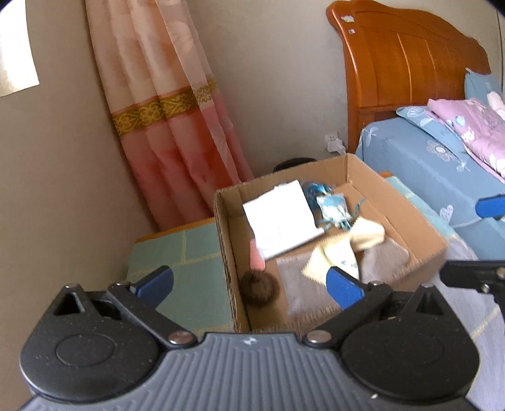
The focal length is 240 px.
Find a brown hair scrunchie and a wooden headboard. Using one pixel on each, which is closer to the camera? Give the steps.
Brown hair scrunchie: at (258, 286), depth ~ 27.3 cm
Wooden headboard: at (402, 56), depth ~ 77.9 cm
Depths: 27.3 < 77.9
Closer to the camera: brown hair scrunchie
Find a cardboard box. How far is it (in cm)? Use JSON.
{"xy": [353, 179], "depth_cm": 39.8}
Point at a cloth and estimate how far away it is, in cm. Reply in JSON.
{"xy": [179, 142], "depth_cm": 58.4}
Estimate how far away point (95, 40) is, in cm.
37.7
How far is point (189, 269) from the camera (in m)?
0.350
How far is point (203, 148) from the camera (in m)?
0.627
